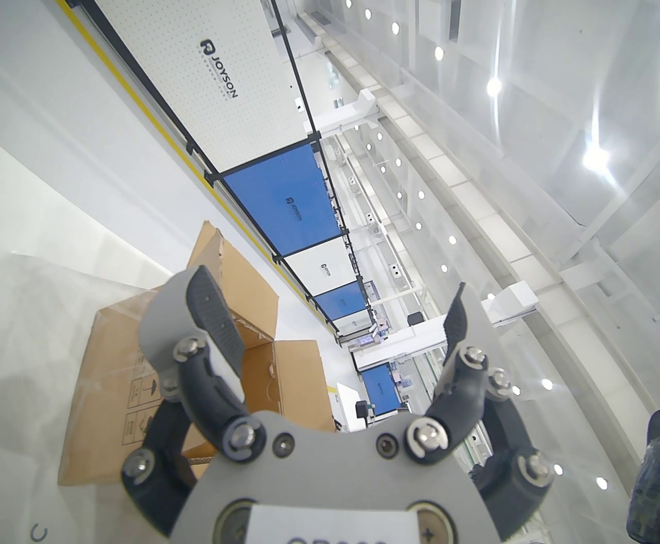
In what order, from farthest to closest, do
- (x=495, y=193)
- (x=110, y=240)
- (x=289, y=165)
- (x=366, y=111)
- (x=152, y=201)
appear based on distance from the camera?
(x=366, y=111), (x=495, y=193), (x=289, y=165), (x=152, y=201), (x=110, y=240)

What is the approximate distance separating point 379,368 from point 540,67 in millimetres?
7189

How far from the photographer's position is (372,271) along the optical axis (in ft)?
25.931

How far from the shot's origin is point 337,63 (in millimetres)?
7327

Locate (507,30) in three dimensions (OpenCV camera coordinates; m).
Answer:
(2.994, -4.276, 3.874)

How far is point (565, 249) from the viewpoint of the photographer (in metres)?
4.529

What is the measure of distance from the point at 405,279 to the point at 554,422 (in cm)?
493.9

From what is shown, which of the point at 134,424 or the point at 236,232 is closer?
the point at 134,424

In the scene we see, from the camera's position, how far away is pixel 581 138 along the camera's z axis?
11.911 feet

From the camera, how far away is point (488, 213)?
18.869ft

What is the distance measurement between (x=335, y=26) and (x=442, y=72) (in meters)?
4.680

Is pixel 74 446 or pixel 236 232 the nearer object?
pixel 74 446

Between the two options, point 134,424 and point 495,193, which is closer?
point 134,424

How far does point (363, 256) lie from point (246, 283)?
24.682ft

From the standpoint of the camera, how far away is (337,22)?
7649mm

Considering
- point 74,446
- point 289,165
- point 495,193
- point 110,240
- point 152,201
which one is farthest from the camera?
point 495,193

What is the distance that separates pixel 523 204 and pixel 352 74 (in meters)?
6.165

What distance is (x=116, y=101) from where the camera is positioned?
1459mm

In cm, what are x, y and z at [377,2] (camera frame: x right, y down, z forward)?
(107.7, -720.9, 605.0)

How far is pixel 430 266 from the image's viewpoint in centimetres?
776.2

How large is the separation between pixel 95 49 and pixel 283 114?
132.7cm

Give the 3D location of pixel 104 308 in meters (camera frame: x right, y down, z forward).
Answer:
(-0.371, 0.058, 0.375)

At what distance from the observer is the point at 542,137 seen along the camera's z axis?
4.252 meters
